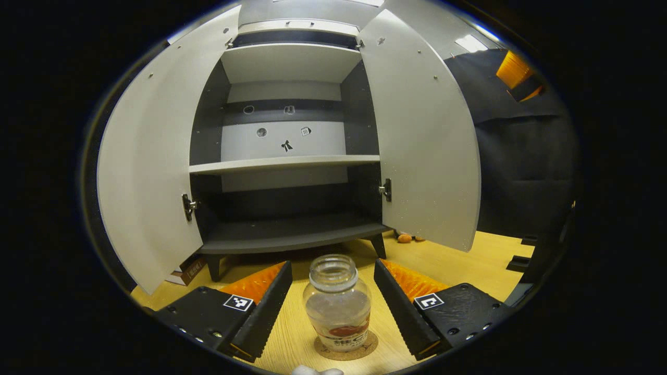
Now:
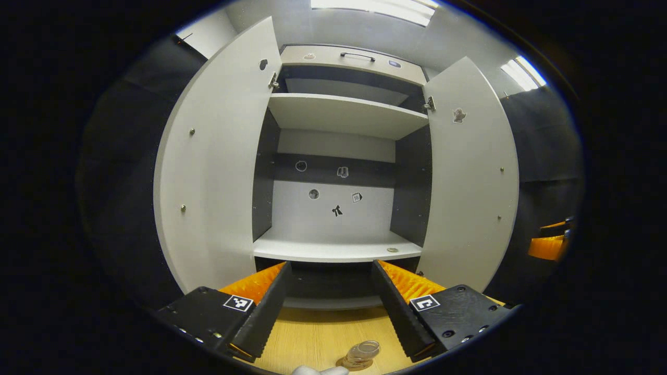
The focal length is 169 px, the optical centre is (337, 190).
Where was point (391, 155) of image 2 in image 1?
[336, 95]
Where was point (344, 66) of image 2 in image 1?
[288, 29]
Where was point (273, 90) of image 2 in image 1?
[227, 47]
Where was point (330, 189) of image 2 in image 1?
[277, 126]
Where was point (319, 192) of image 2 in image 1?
[266, 130]
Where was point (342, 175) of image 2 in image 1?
[289, 112]
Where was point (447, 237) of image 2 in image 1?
[400, 129]
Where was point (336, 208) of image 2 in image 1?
[286, 143]
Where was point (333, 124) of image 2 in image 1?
[277, 70]
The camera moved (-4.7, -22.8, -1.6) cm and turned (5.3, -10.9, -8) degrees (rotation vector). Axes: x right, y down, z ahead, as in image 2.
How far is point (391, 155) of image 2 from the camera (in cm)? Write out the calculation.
In image 1: (336, 95)
Lens distortion: too large to triangulate
Estimated depth ≈ 65.6 cm
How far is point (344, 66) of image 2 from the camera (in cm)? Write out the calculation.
In image 1: (288, 29)
Lens distortion: too large to triangulate
Estimated depth ≈ 37.4 cm
